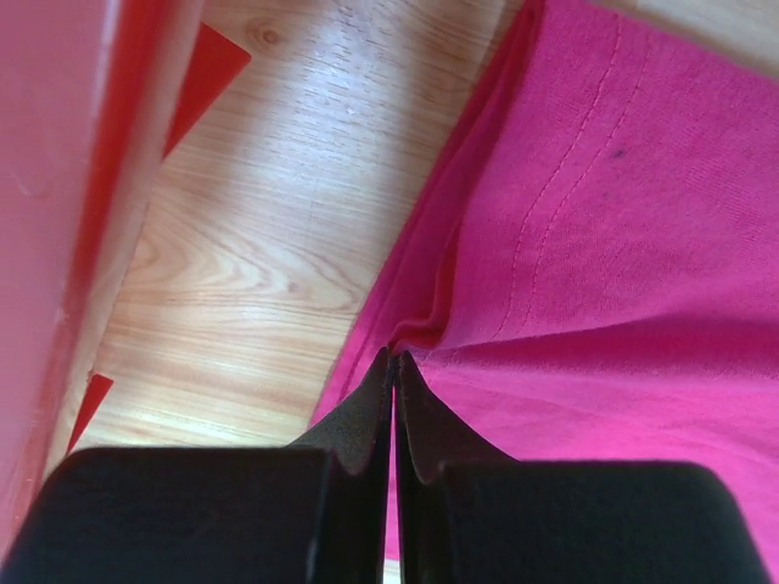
* **gap fingertips the shirt at pixel (607,243):** 7 centimeters
